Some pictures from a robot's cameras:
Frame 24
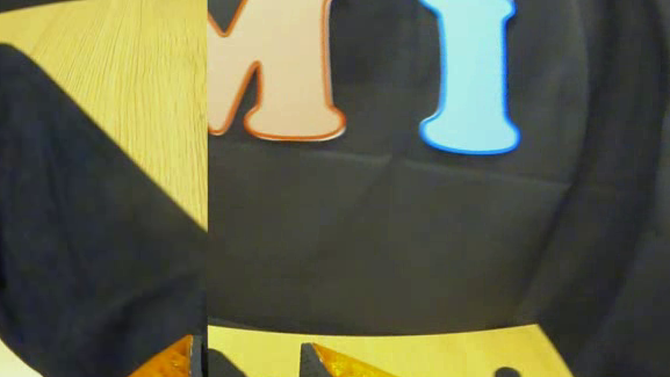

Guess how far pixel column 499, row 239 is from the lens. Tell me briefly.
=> Approximately 610 mm.
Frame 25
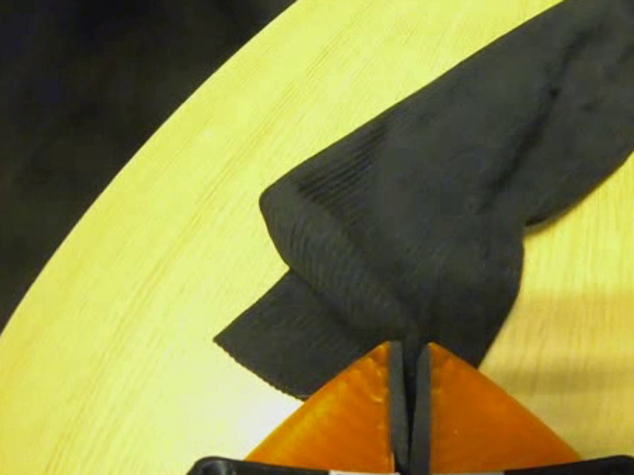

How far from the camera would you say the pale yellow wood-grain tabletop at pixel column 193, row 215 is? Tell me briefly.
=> Roughly 200 mm from the viewpoint.
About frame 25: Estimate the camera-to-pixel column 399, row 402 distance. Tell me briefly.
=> 110 mm or so.
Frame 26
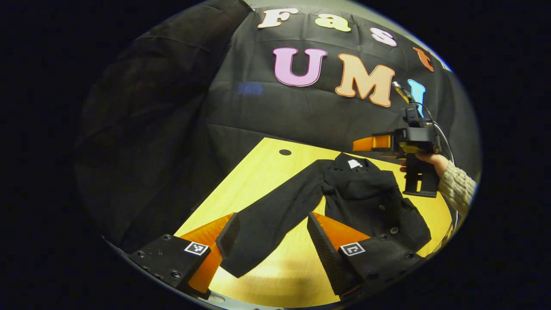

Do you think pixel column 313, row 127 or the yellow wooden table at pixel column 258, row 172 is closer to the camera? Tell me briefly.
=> The yellow wooden table at pixel column 258, row 172 is closest.
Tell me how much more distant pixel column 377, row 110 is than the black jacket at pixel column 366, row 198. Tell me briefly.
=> by 236 mm
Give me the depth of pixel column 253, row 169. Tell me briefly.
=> Roughly 425 mm from the viewpoint.
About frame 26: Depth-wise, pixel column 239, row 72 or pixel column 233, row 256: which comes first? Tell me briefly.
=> Looks like pixel column 233, row 256.
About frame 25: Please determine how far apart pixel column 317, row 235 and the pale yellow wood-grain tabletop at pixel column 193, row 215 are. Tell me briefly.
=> I get 64 mm.
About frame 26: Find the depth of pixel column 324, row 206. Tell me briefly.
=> It's about 313 mm away.
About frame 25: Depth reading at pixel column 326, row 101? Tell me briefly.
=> That's 235 mm.
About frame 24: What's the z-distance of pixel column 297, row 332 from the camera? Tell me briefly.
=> It's 629 mm away.
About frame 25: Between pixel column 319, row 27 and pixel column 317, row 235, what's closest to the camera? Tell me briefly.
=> Pixel column 317, row 235 is closer to the camera.
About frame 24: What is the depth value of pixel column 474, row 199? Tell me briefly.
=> Its depth is about 594 mm.
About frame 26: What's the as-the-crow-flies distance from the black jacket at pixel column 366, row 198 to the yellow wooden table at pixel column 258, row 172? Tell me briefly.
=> Looks like 347 mm.
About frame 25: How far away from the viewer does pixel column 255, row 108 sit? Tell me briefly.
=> I'd estimate 238 mm.
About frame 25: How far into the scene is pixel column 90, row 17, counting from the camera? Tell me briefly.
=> It's roughly 497 mm from the lens.
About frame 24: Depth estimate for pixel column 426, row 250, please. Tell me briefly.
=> About 608 mm from the camera.
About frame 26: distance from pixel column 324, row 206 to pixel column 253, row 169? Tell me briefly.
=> Best guess: 245 mm.
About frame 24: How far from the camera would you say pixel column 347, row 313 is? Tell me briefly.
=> Somewhere near 624 mm.
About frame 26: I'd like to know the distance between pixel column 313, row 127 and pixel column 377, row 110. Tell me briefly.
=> Around 407 mm, point to point.
